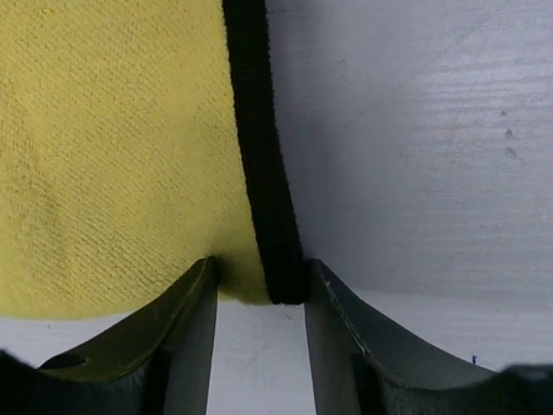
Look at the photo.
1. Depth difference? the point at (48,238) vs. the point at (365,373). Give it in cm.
8.1cm behind.
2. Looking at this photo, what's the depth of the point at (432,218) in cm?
Its depth is about 13.8cm.
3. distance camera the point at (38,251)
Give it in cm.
Its depth is about 15.4cm.
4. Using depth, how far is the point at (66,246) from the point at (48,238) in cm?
Best guess: 0.6cm.
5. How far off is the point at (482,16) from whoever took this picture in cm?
11.2cm, roughly.
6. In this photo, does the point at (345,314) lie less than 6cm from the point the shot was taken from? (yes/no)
no
